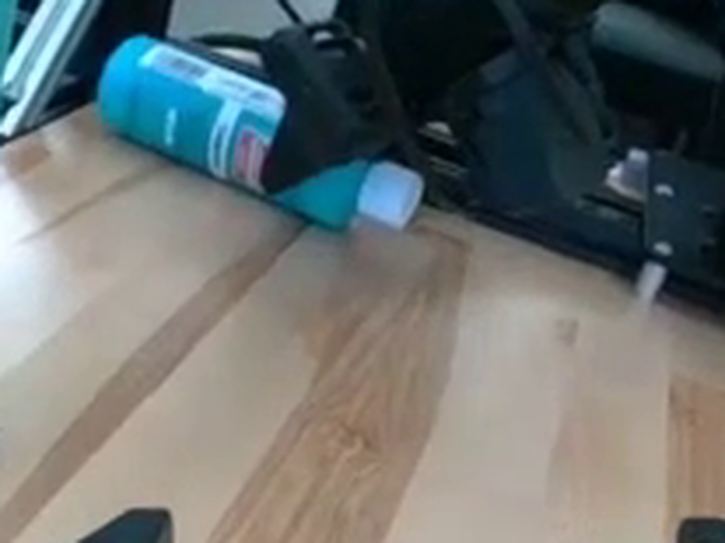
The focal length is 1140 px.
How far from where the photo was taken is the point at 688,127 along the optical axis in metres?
0.91

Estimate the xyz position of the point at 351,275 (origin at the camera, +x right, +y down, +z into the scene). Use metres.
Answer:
(-0.005, 0.002, 0.508)

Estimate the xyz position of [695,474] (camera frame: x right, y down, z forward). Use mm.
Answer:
(126, 78, 433)

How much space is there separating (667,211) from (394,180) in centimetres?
18.1

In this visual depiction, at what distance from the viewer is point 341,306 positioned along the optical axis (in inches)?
18.72

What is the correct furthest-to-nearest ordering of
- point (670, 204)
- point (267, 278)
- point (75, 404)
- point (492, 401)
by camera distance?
point (670, 204) > point (267, 278) > point (492, 401) > point (75, 404)

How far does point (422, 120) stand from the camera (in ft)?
1.60

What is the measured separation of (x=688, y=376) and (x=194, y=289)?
8.84 inches

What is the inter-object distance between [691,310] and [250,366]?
0.897 feet

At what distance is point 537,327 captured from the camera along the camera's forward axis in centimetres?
51.3

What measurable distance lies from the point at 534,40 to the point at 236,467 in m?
0.21

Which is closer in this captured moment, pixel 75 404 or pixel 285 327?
pixel 75 404

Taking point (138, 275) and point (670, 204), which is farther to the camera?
point (670, 204)

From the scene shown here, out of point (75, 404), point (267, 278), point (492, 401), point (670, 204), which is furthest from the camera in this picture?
point (670, 204)

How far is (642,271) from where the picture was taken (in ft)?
1.96

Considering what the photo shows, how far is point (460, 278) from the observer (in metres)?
0.54

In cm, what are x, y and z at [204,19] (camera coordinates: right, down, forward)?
(-10.5, -16.5, 76.6)

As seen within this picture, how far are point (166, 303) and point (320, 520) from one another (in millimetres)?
131

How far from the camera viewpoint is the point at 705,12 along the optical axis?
0.94 meters

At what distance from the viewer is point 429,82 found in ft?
1.55

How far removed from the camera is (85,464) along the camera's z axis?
331 millimetres

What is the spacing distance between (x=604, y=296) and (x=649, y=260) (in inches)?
1.31
